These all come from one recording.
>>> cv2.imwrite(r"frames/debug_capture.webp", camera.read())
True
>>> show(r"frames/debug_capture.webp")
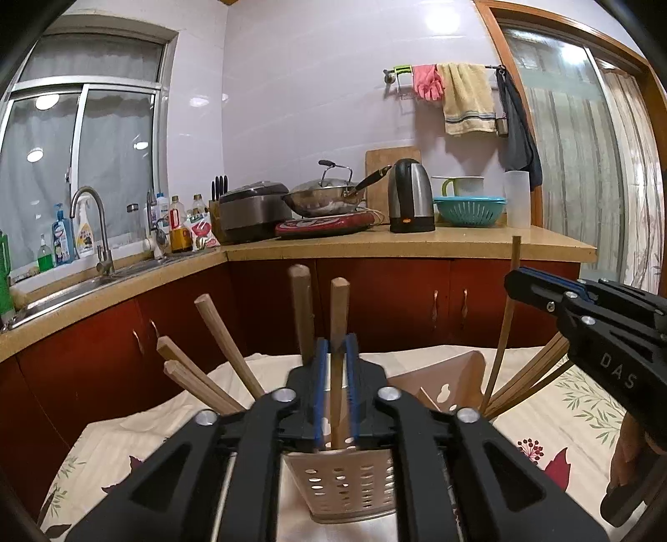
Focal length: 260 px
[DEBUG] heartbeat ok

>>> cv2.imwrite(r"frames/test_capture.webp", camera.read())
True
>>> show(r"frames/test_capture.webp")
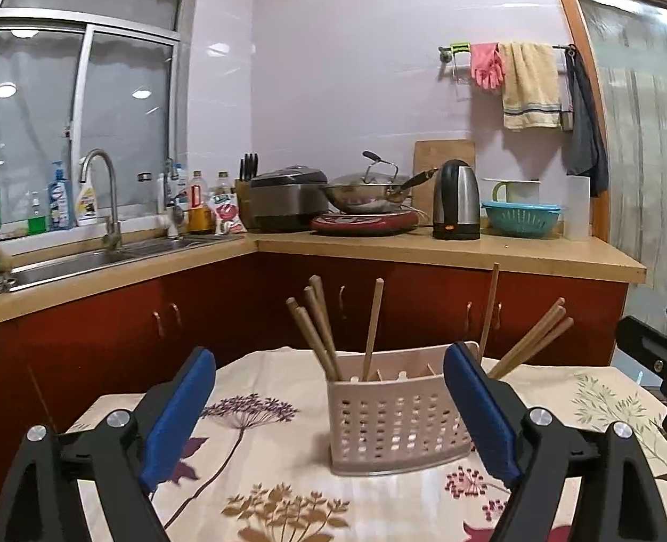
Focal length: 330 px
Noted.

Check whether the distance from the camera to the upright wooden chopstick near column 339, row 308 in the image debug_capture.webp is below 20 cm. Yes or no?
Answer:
yes
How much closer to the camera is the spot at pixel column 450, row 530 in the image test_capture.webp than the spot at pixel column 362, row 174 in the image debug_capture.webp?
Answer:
89.6 cm
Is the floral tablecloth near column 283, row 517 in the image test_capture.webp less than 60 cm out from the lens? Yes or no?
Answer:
yes
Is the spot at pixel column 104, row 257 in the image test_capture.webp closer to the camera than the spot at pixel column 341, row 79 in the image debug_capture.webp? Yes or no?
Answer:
yes
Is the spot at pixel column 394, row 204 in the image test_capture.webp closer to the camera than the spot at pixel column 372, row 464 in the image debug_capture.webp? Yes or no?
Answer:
no
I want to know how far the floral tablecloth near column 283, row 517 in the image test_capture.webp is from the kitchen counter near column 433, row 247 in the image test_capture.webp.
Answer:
about 67.5 cm
